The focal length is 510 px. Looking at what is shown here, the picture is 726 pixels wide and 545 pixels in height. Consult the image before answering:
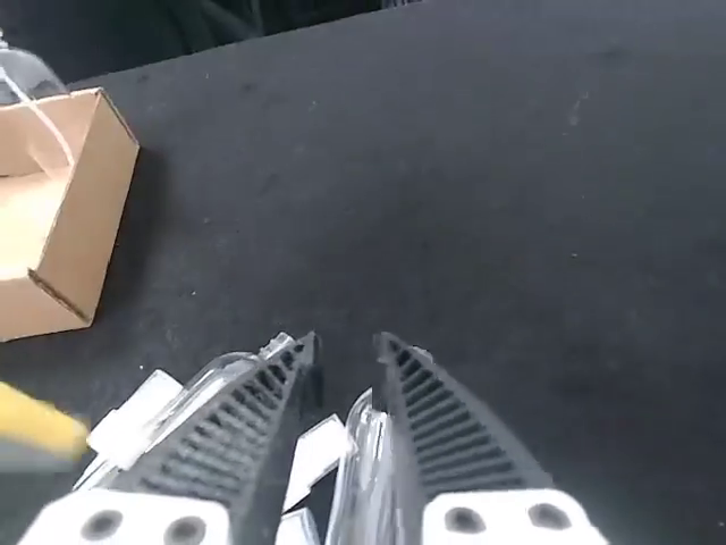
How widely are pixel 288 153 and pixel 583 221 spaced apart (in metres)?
0.173

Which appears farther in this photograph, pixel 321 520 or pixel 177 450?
pixel 321 520

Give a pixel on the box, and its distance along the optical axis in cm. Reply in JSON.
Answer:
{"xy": [68, 217], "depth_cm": 27.3}

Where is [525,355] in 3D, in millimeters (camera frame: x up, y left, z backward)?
(-38, -72, -218)

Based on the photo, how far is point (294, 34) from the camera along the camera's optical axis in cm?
39.0

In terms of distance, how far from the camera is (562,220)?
0.249 m

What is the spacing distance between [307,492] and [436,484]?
0.135m

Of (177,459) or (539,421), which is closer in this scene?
(177,459)

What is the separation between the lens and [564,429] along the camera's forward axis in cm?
19.9

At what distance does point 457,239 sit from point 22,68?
0.941 ft

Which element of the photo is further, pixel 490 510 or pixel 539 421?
pixel 539 421

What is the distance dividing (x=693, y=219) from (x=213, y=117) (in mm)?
289

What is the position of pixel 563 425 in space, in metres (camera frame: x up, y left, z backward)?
(-0.061, -0.080, -0.200)

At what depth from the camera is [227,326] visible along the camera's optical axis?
258 millimetres

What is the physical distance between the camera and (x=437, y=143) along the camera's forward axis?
0.295m

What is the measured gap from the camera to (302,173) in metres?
0.306

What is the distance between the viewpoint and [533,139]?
28.1cm

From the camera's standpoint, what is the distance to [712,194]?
0.239 meters
